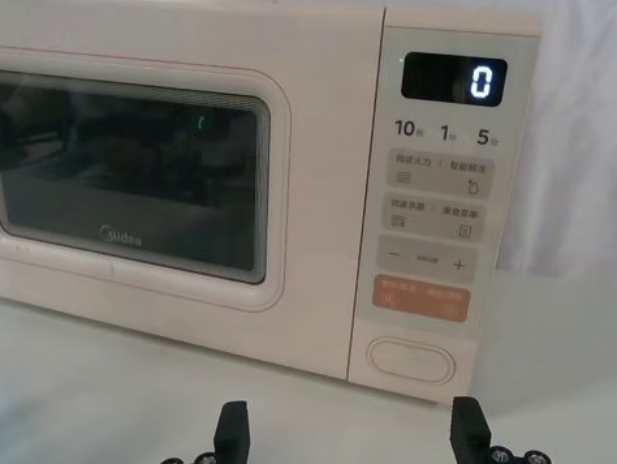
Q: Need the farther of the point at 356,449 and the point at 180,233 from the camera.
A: The point at 180,233.
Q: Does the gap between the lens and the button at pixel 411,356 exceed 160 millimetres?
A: Yes.
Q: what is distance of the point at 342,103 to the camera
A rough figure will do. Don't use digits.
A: Two hundred ninety-one millimetres.
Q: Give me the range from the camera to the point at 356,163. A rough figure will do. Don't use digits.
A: Three hundred millimetres.
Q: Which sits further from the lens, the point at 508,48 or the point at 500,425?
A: The point at 500,425.
